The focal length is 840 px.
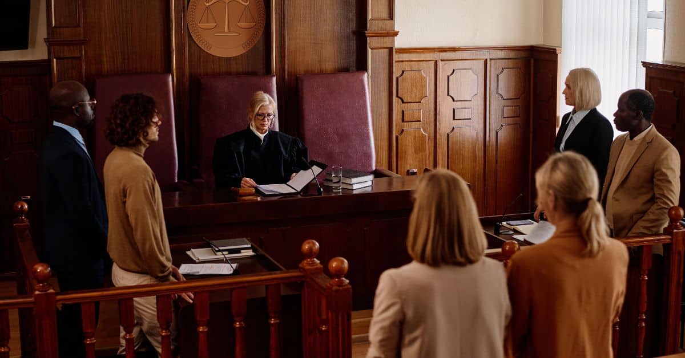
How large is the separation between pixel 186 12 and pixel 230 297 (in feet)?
10.9

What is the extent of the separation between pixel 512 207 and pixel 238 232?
12.0 feet

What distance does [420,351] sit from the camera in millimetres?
2238

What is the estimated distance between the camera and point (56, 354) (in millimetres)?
3057

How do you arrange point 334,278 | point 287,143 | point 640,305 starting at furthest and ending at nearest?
point 287,143, point 640,305, point 334,278

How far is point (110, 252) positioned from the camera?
3.49 m

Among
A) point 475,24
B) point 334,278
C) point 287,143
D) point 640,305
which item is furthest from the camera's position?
point 475,24

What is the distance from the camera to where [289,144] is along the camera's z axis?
5719 mm

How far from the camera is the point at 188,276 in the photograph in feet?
12.2

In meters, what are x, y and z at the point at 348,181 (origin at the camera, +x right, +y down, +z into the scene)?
(0.04, 0.02, 5.41)

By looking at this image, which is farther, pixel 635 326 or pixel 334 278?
pixel 635 326

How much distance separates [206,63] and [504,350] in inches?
174

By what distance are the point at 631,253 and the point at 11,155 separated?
178 inches

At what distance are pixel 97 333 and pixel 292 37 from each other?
2.77 m

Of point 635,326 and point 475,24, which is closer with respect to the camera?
point 635,326

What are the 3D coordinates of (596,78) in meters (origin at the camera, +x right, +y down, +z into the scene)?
(1.48, -0.59, 4.89)

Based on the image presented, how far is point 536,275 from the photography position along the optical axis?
237cm

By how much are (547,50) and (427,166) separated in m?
1.48

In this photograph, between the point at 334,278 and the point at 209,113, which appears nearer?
the point at 334,278

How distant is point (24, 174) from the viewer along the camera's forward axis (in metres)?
6.35

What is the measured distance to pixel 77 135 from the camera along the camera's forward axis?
3.95 metres

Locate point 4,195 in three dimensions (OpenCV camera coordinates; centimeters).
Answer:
(-255, 13, 634)

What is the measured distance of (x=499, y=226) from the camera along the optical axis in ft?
15.0
